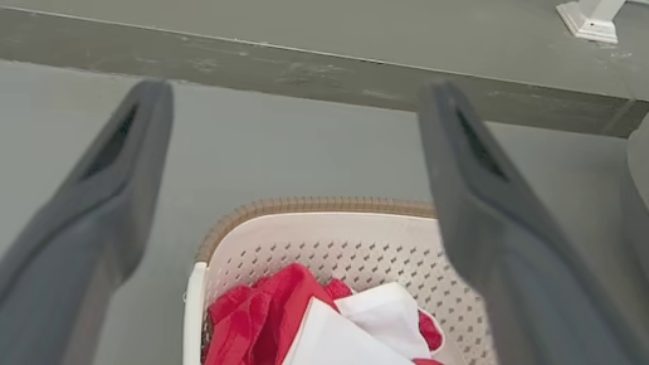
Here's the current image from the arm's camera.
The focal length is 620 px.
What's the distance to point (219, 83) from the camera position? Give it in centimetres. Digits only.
71.4
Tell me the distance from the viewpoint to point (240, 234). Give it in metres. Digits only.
0.464
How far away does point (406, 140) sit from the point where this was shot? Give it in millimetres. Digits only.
755
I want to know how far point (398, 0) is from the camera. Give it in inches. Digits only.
32.2
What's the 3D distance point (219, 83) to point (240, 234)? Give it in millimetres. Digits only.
299
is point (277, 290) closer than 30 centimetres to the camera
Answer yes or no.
No.
